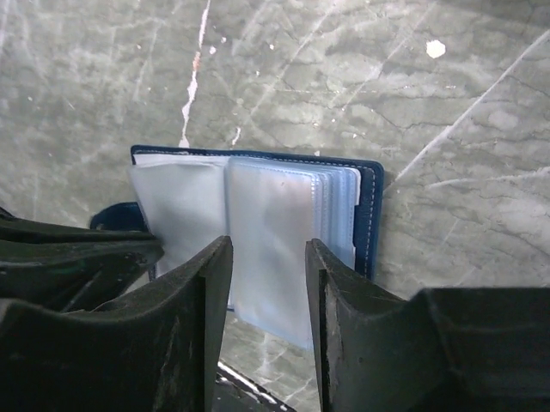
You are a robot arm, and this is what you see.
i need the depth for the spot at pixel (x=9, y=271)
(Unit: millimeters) approx. 150 mm
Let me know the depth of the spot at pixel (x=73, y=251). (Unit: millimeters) approx. 172 mm
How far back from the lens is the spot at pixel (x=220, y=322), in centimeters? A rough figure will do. approx. 12 cm
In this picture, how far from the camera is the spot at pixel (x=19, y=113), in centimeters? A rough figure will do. approx. 27 cm
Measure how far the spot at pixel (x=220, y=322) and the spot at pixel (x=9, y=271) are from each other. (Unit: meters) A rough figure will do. approx. 0.11 m
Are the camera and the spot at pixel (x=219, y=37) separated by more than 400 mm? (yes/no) no
